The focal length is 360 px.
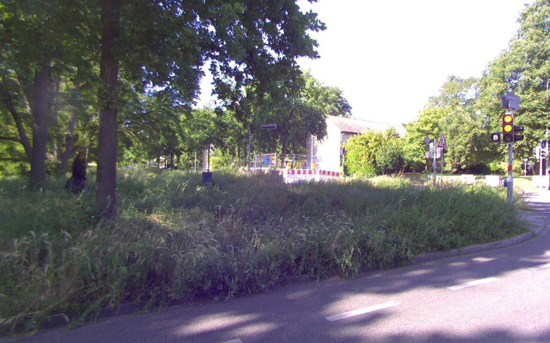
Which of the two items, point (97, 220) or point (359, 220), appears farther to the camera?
point (359, 220)

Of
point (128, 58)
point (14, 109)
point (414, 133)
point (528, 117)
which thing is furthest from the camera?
point (414, 133)

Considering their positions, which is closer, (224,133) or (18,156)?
(18,156)

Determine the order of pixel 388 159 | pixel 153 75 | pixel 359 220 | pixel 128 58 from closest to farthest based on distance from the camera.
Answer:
pixel 128 58 → pixel 359 220 → pixel 153 75 → pixel 388 159

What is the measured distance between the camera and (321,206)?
23.9ft

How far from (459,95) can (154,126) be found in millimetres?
42505

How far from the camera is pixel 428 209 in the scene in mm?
7225

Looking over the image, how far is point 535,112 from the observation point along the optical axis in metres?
27.3

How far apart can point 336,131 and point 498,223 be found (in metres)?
50.6

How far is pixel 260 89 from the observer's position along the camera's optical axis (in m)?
7.10

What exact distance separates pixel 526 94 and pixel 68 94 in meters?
31.6

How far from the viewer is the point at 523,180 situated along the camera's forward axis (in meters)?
30.2

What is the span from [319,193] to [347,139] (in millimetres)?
41483

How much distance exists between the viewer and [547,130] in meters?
27.0

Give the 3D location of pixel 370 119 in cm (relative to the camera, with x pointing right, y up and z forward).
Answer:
(1803, 944, 6698)

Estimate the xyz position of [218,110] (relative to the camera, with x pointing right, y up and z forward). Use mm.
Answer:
(-1220, 1268, 7925)

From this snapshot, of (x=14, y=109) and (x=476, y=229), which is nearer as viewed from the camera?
(x=476, y=229)

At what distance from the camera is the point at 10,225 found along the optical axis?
493cm

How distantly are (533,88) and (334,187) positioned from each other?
90.9 ft

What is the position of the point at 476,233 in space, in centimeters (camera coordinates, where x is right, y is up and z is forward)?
(406, -120, 707)

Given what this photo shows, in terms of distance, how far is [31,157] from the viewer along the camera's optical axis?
494 inches

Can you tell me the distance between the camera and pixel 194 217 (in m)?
5.87

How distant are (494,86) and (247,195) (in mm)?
28572
